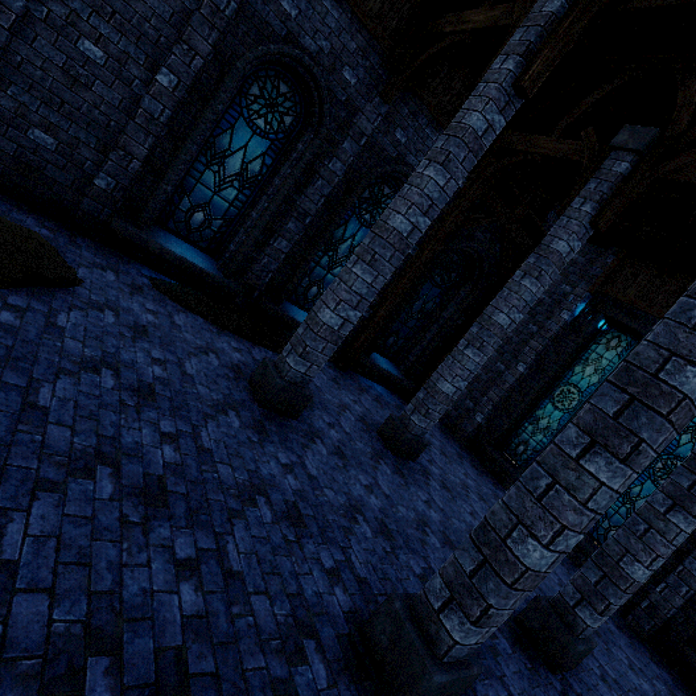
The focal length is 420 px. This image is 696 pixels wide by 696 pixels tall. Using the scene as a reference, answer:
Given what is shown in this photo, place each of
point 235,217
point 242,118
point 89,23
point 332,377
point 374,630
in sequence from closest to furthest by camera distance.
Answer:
point 374,630, point 89,23, point 242,118, point 235,217, point 332,377

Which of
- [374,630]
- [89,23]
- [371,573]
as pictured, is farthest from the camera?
[89,23]

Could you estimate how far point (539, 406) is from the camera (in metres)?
11.8

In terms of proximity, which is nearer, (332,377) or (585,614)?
(585,614)

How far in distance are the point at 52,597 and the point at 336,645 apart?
207 cm

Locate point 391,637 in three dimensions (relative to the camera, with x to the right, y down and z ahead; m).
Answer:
(0.36, 2.35, 3.38)

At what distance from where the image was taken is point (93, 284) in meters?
6.26

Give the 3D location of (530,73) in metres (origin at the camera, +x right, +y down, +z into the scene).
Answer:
(2.30, -3.44, 5.19)

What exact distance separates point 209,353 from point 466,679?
17.4 ft

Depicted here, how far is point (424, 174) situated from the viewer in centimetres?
571

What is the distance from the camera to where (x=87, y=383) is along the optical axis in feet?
14.2

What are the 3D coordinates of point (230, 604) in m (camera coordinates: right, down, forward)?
(-0.85, 1.88, 3.15)

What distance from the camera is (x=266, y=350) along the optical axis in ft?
28.1

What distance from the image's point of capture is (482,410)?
1247 cm

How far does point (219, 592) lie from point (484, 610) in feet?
6.46

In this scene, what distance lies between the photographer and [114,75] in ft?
22.3

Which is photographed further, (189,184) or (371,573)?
(189,184)

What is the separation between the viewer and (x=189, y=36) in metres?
6.86

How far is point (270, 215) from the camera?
847cm

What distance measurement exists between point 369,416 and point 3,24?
831 cm

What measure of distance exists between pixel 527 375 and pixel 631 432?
9.94m

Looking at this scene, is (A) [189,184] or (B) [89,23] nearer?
(B) [89,23]

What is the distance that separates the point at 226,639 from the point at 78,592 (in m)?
0.98
